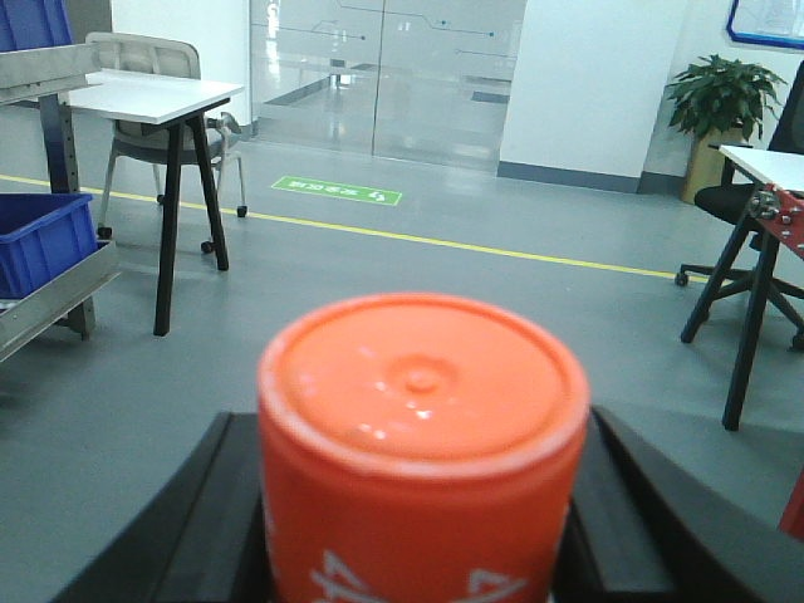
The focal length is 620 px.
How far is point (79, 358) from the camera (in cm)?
196.5
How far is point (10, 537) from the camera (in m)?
1.347
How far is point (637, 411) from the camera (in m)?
1.959
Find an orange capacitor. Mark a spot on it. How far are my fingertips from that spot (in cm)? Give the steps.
Where the fingertips would meet: at (403, 434), depth ≈ 12.0 cm
Orange capacitor: at (423, 429), depth ≈ 7.4 cm
Forward = object depth − fingertip depth = 7.4 − 12.0 = -4.6 cm
Right of the fingertips ≈ 0.2 cm
Down from the fingertips ≈ -1.2 cm
Straight-line distance = √(forward² + right² + down²) = √((-4.6)² + 0.2² + (-1.2)²) = 4.8 cm
